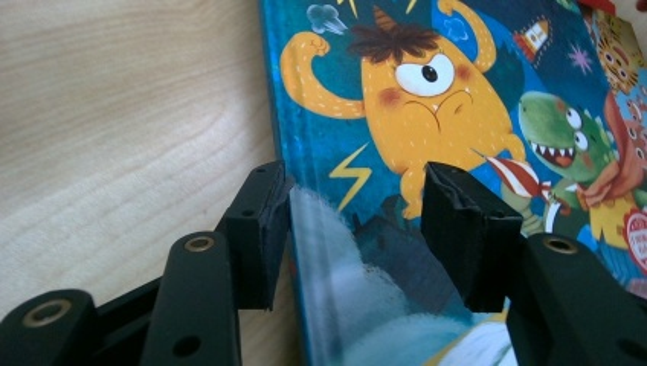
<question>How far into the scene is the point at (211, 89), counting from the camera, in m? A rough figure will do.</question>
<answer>0.14</answer>
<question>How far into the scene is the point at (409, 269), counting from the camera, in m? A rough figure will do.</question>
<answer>0.13</answer>
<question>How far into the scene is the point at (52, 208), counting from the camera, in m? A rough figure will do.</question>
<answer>0.11</answer>
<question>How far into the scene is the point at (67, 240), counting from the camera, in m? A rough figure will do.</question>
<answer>0.11</answer>
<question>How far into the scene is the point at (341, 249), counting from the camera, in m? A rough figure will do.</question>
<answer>0.12</answer>
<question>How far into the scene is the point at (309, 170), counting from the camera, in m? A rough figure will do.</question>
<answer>0.13</answer>
